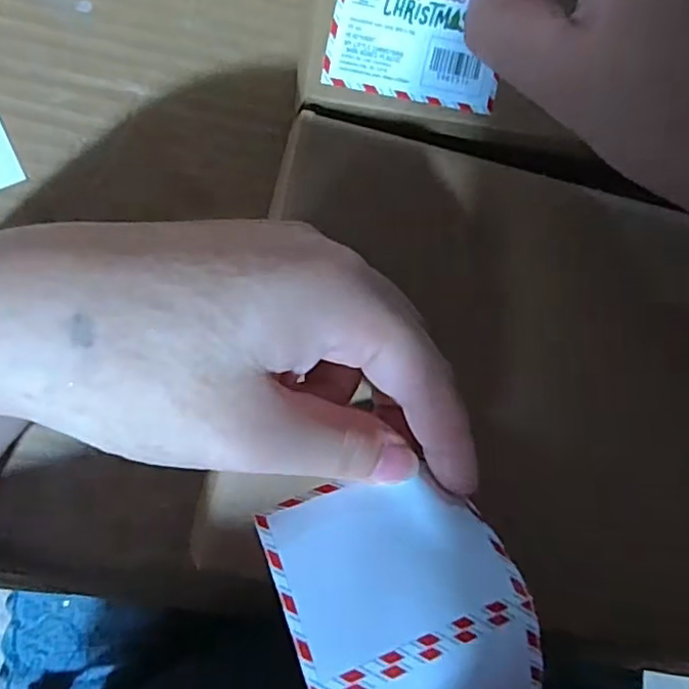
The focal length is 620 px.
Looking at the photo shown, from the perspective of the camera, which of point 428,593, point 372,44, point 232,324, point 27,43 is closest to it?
point 232,324

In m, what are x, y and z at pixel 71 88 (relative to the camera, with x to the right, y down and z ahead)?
(-0.109, -0.102, 0.237)

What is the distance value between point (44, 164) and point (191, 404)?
0.512 feet

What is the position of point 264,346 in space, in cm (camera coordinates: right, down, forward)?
(-1.9, 0.0, 14.4)

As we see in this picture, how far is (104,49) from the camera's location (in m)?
0.239

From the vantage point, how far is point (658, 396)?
0.804 feet

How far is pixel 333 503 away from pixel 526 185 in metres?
0.130

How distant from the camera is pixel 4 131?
0.771ft

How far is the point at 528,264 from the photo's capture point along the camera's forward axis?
0.234m

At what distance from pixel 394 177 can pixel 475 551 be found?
12.4 centimetres

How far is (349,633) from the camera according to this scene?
0.176 m

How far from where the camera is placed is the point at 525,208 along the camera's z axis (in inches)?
8.96

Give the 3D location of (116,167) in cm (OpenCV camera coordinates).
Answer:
(-9.2, -7.2, 24.2)

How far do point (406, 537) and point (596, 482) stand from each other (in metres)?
0.096

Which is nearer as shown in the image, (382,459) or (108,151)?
(382,459)

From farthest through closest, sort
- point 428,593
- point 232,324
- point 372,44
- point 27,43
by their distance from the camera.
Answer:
point 27,43 > point 372,44 > point 428,593 > point 232,324

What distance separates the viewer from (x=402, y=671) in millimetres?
177

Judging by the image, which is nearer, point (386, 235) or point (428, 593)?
point (428, 593)

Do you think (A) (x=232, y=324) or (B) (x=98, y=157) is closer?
(A) (x=232, y=324)

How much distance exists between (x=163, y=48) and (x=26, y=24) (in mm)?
53

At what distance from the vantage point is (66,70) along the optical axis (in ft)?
0.776

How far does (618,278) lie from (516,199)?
0.050 m

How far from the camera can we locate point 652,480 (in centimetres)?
24.7
